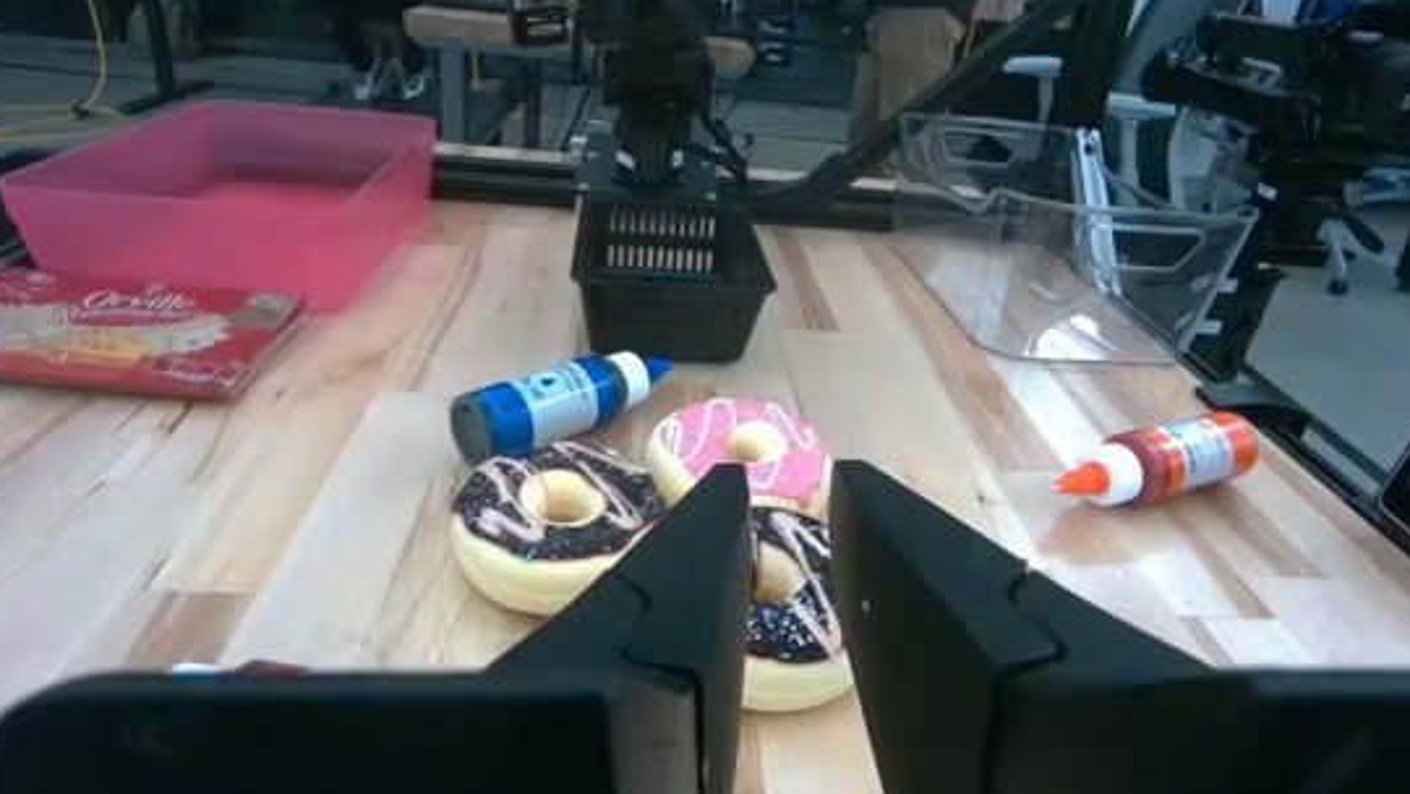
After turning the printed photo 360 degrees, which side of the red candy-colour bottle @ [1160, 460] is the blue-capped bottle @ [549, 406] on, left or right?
left

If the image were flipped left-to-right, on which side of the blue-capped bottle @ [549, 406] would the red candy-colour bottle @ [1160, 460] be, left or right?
left

